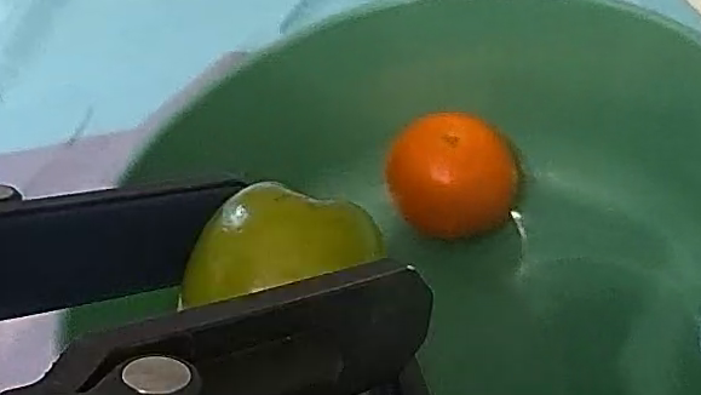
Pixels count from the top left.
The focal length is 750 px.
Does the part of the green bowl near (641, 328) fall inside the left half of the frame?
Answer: no
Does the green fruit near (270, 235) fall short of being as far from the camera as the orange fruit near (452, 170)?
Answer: yes
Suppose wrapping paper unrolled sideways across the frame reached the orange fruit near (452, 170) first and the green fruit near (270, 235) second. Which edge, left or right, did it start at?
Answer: right
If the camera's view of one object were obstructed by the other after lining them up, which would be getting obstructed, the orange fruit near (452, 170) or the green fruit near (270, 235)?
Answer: the orange fruit
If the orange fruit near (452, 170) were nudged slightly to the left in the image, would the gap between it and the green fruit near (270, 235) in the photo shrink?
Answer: yes
